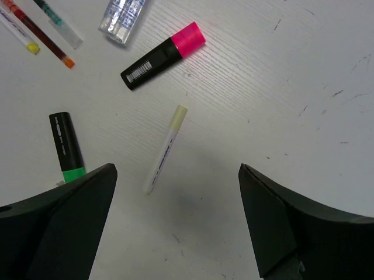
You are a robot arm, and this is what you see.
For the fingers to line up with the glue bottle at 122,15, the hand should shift 6.6 cm to the left.
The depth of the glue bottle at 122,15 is 24.7 cm.
